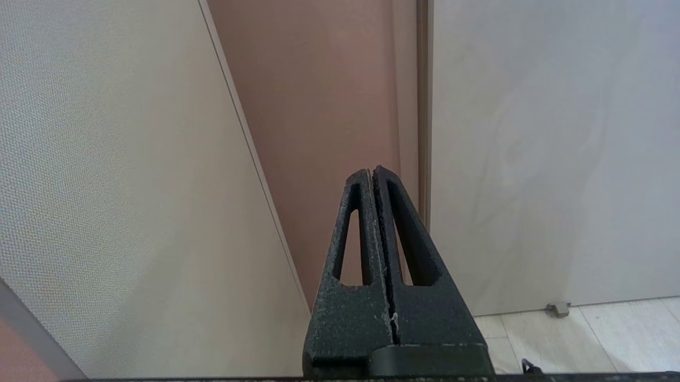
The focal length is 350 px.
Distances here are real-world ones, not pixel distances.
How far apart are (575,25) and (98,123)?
1.845 feet

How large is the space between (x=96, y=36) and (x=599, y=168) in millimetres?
718

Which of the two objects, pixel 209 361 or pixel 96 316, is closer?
pixel 96 316

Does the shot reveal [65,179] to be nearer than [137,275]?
Yes

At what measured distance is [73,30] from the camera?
0.709 ft

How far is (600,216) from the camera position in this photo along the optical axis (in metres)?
0.662

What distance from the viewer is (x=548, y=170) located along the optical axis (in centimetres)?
60.0

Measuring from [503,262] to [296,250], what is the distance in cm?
46.4

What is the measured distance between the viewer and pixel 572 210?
2.146 feet

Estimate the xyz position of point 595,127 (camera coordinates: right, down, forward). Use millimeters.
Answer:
(411, -111, 548)

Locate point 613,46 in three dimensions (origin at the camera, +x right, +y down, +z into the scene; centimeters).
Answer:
(38.2, -20.9, 47.5)

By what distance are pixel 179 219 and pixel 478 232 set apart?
578mm

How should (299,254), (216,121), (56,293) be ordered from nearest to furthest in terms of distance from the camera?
(56,293) < (216,121) < (299,254)

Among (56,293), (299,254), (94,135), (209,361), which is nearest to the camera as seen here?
(56,293)

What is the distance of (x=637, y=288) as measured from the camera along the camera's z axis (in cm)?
79.0

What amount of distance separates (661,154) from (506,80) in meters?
0.319

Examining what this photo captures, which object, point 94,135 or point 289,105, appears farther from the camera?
point 289,105

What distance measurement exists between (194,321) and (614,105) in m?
0.645

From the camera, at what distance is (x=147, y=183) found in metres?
0.267

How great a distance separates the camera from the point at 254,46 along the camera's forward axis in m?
0.542

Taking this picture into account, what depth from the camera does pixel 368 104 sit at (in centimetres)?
58.6

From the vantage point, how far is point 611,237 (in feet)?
2.277

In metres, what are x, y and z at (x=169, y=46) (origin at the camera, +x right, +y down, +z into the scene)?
(-0.160, -0.141, 0.322)
